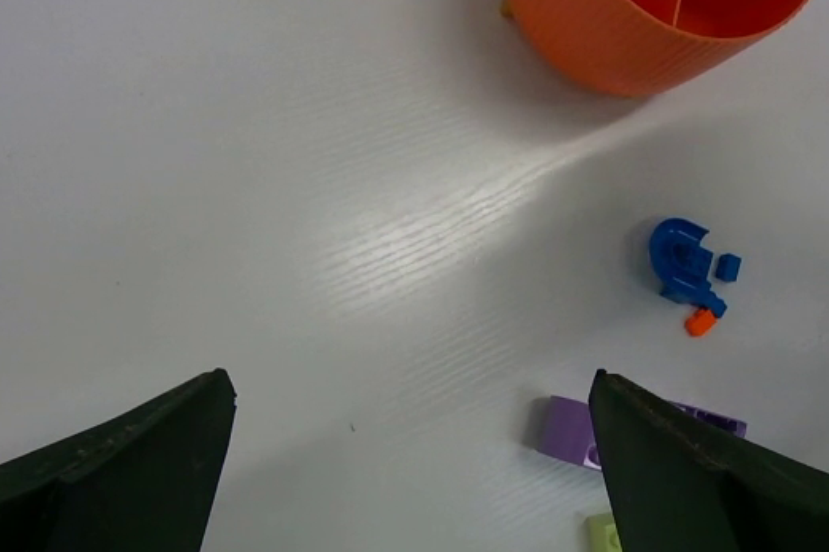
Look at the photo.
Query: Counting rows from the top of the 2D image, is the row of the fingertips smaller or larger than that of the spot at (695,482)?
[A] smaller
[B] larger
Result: [A]
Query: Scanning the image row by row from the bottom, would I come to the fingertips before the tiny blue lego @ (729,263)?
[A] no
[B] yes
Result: [B]
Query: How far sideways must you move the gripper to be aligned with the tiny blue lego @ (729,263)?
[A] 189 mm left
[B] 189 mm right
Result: [B]
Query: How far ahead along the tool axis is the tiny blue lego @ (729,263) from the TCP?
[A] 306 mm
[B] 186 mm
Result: [B]
